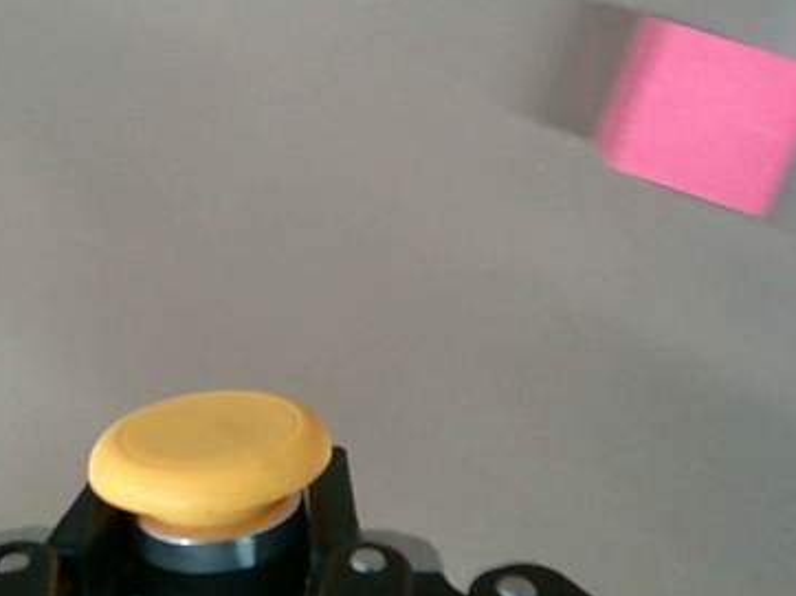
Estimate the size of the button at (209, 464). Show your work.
True size ≈ 3.8 cm
Edge pixels: (89, 464), (328, 464)
Size in the image = 328 − 89 = 239 px
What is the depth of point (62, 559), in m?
0.119
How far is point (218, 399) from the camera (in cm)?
14.5
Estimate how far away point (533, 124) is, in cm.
39.6
